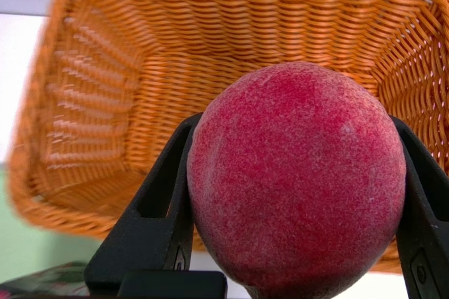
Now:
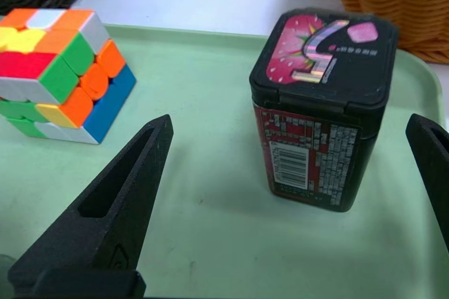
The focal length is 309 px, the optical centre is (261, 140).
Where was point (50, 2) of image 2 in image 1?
out of view
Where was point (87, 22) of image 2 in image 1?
out of view
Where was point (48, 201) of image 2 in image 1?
out of view
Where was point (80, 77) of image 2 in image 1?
out of view
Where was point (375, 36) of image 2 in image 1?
out of view
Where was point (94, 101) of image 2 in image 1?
out of view
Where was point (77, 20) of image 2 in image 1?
out of view
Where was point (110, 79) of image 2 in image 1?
out of view
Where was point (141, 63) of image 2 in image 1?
out of view
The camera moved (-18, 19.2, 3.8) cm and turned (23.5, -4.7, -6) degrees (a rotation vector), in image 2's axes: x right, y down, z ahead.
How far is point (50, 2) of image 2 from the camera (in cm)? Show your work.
In image 1: out of view, so can't triangulate
Estimated depth ~ 27.5 cm
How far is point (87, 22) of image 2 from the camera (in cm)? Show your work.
In image 1: out of view, so can't triangulate
Estimated depth ~ 17.1 cm
